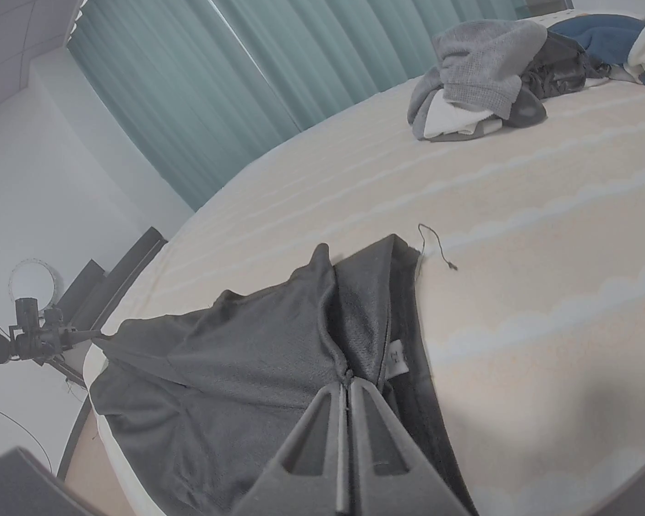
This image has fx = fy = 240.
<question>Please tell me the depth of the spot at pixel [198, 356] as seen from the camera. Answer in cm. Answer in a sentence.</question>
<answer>Relative to the camera, the spot at pixel [198, 356] sits at a depth of 18.2cm.</answer>
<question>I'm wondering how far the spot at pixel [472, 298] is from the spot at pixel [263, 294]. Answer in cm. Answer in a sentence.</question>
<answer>The 3D distance between the spot at pixel [263, 294] and the spot at pixel [472, 298] comes to 17.4cm.</answer>
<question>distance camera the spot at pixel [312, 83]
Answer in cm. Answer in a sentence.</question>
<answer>From the lens, the spot at pixel [312, 83] is about 132.4cm away.</answer>
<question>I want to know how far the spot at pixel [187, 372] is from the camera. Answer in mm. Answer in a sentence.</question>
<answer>The spot at pixel [187, 372] appears at a camera distance of 182mm.</answer>
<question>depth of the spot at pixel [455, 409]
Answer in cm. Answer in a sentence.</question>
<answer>The distance from the camera to the spot at pixel [455, 409] is 8.7cm.</answer>
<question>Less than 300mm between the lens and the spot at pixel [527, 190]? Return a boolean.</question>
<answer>True</answer>
